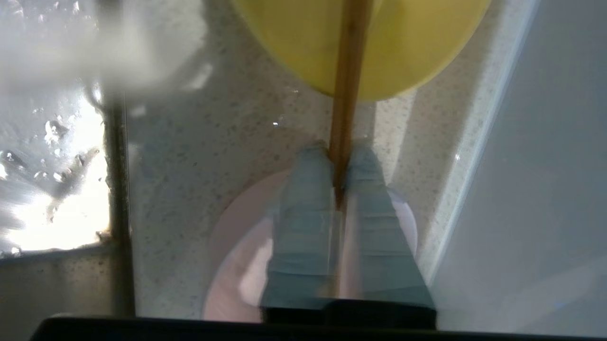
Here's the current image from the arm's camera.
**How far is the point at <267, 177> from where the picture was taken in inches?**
6.4

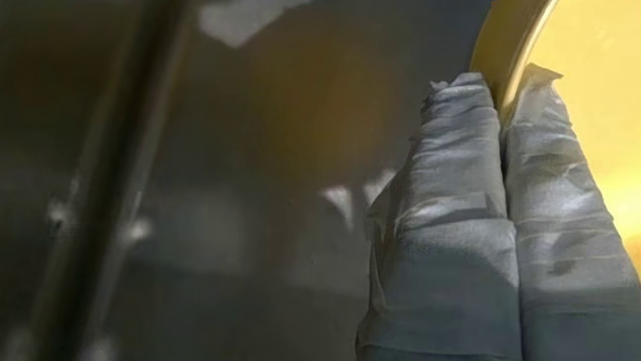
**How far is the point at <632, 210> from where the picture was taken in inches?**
7.3

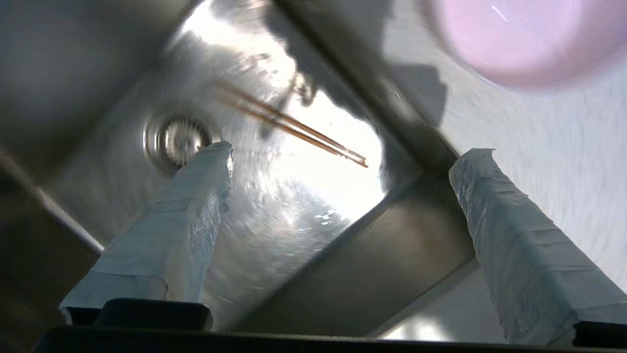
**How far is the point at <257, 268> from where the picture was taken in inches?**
19.8

